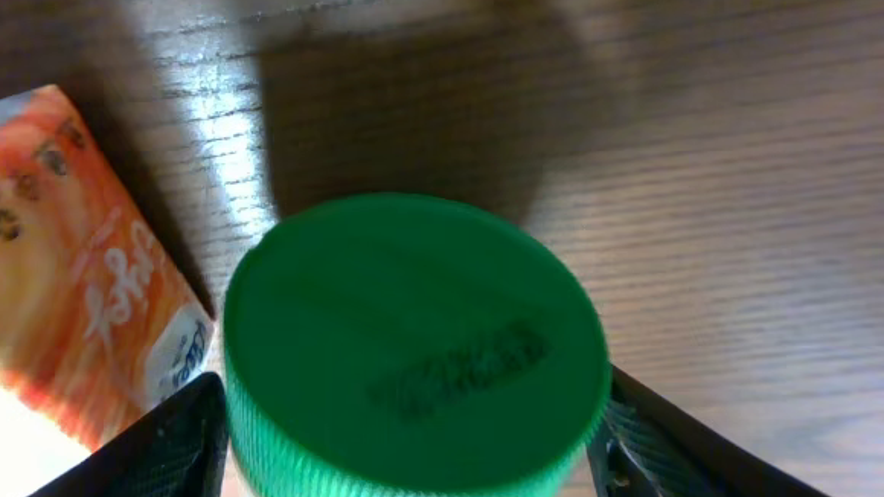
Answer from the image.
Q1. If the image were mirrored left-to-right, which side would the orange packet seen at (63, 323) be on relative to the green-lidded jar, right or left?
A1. Right

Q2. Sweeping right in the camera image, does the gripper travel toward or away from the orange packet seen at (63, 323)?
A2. Away from

